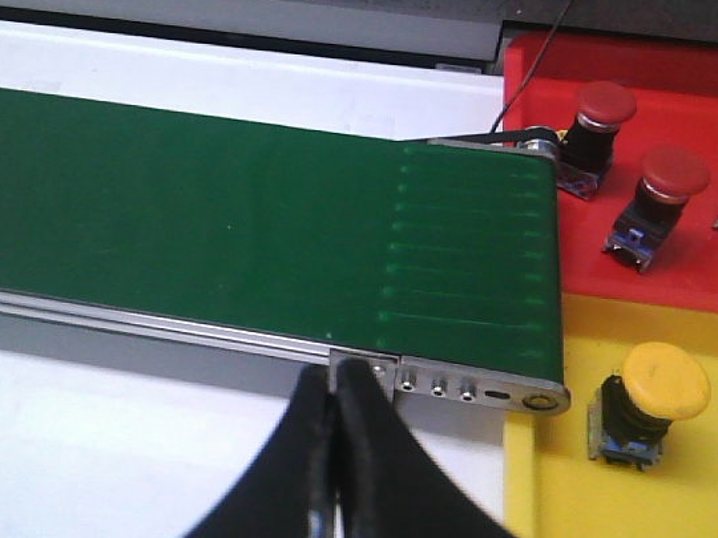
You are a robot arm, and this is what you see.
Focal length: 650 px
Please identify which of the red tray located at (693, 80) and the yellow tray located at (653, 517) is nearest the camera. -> The yellow tray
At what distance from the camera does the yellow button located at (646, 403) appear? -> 29.9 cm
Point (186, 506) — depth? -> 33.8 cm
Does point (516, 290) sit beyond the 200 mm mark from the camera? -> Yep
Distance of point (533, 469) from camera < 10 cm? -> Nope
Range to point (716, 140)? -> 50.7 cm
